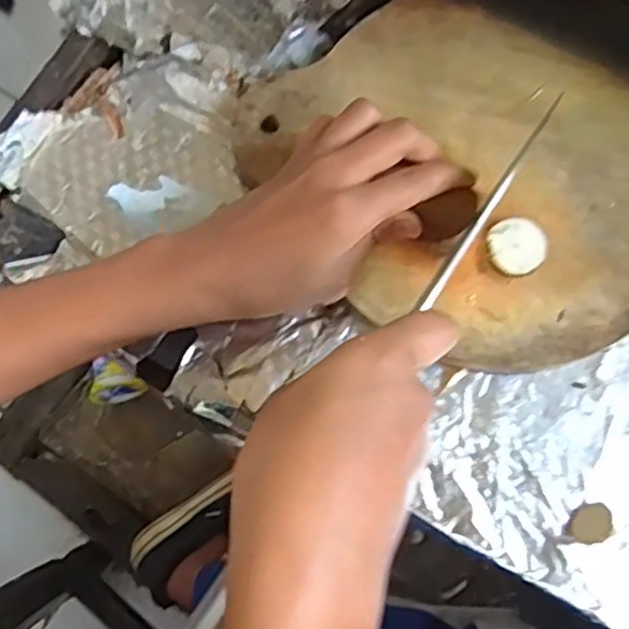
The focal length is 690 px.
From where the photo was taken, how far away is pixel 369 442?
24.8 centimetres

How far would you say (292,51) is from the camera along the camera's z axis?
0.433 metres

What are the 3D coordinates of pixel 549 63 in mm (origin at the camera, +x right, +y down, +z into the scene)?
(141, -150, 423)

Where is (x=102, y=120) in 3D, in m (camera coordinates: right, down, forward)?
(-0.127, -0.116, 0.422)

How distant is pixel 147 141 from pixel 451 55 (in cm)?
19.0

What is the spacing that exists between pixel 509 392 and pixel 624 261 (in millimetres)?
98

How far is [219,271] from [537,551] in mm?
223

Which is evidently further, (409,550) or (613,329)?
(409,550)

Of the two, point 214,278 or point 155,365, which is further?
point 155,365

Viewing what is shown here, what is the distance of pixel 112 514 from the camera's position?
0.905 m

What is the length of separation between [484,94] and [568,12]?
88 mm

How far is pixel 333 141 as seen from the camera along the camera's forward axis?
352 millimetres

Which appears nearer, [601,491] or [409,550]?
[601,491]

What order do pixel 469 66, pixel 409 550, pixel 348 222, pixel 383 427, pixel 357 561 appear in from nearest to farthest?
pixel 357 561 < pixel 383 427 < pixel 348 222 < pixel 469 66 < pixel 409 550

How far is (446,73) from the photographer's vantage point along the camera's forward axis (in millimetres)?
424

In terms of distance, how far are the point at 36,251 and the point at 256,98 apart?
6.10 inches

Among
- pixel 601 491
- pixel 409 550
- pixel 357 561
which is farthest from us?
pixel 409 550

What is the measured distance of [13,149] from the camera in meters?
0.424

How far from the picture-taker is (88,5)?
1.445 ft

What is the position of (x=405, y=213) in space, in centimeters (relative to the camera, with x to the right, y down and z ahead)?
(4.6, -5.1, 35.5)

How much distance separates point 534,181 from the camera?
1.323ft

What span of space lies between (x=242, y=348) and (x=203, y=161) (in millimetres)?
116

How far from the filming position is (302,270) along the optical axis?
0.344 metres
